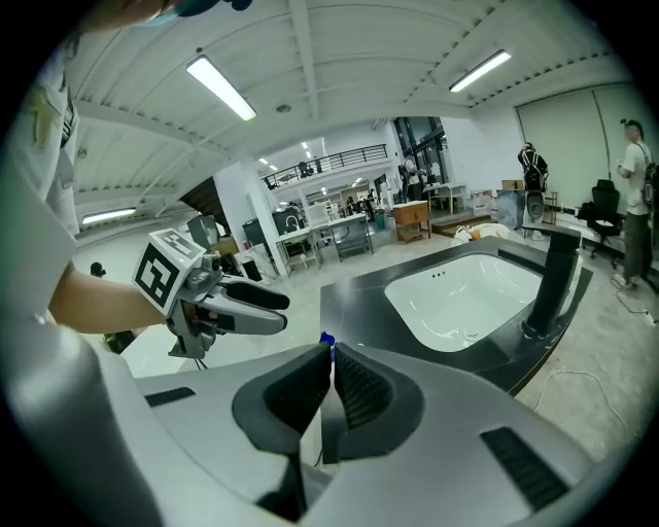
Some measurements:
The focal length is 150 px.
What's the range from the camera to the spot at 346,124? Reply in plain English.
Its depth is about 2.55 meters.
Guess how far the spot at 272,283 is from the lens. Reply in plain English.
That's 3.06 meters.
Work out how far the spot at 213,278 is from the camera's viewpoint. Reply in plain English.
That's 0.18 meters.
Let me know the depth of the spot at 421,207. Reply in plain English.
About 2.70 meters from the camera.
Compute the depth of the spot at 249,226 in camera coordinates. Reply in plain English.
The spot at 249,226 sits about 3.02 meters away.
